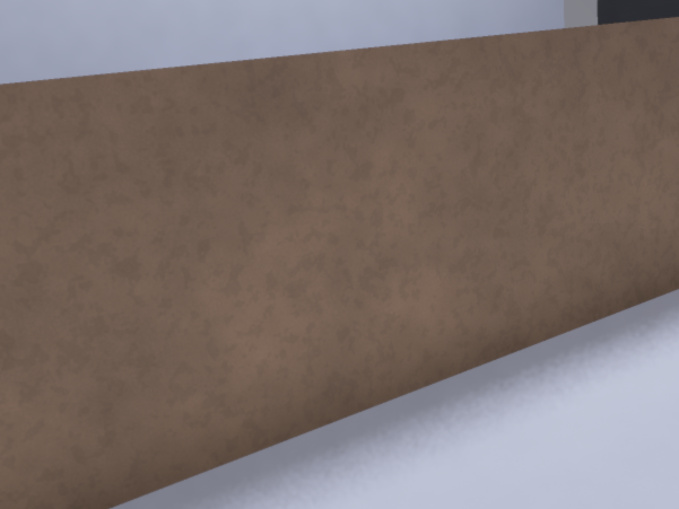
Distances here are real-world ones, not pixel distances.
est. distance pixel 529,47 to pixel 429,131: 5.4 cm
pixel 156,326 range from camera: 21.6 cm
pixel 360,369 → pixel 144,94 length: 11.5 cm
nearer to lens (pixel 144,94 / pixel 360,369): pixel 144,94
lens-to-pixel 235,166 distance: 22.2 cm
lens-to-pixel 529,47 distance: 27.8 cm
